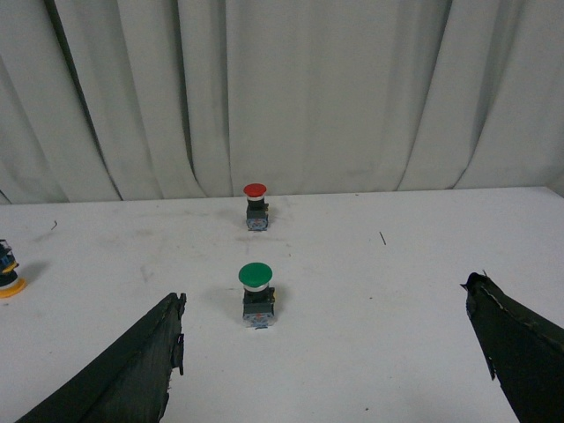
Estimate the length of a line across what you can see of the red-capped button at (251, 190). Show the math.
True size ~ 3.7 cm
Endpoints: (243, 190), (265, 190)
Size in the image = 265 - 243 = 22 px
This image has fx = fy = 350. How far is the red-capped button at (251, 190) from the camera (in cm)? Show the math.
Distance = focal length * true size / size in the image = 350 * 3.7 / 22 = 58.9 cm
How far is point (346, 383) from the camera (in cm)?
36.4
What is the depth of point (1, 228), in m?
0.65
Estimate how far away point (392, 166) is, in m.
0.68
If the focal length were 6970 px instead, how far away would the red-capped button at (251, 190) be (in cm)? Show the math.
Distance = focal length * true size / size in the image = 6970 * 3.7 / 22 = 1172.2 cm
